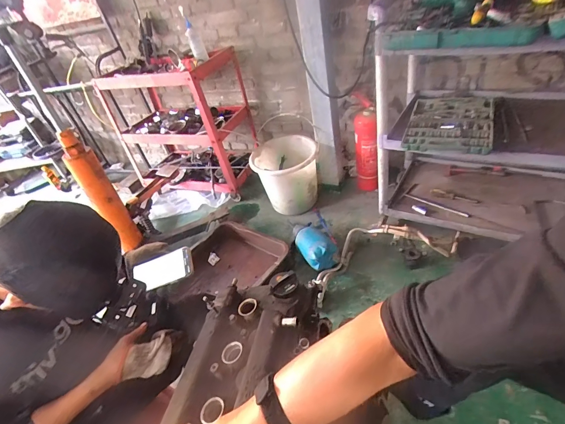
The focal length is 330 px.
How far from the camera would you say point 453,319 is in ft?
0.817

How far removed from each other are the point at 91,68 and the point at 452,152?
1.880m

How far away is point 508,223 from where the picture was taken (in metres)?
1.190

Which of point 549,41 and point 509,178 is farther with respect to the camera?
point 509,178

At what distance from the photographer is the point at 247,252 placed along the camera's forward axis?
152.6cm

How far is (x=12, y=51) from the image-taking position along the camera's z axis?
3.333 ft

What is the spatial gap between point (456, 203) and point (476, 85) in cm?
52.2

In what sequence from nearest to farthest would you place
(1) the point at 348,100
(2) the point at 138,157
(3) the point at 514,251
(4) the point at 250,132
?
1. (3) the point at 514,251
2. (1) the point at 348,100
3. (4) the point at 250,132
4. (2) the point at 138,157

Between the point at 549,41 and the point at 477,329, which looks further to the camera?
the point at 549,41

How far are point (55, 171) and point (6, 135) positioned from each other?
358 millimetres

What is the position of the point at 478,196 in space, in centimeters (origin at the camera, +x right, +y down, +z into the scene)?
(77.4, -5.9, 129.3)

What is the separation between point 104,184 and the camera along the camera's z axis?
136.2 cm

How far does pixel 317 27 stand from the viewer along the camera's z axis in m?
1.186

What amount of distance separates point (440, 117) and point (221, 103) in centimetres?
108.5

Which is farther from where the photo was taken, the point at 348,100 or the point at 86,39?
the point at 86,39

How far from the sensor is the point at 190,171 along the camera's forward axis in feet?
6.017

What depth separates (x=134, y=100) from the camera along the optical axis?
199.3cm

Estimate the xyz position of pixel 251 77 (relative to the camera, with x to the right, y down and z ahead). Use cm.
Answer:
(-15.3, -66.2, 161.1)

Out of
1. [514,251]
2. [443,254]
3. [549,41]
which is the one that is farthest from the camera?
[443,254]

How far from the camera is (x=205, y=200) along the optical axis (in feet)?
6.001

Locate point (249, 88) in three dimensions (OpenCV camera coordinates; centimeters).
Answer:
(-17.4, -64.5, 170.9)

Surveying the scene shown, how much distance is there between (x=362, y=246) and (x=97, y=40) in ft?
5.592

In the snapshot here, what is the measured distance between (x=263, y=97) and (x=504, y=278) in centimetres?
167.8
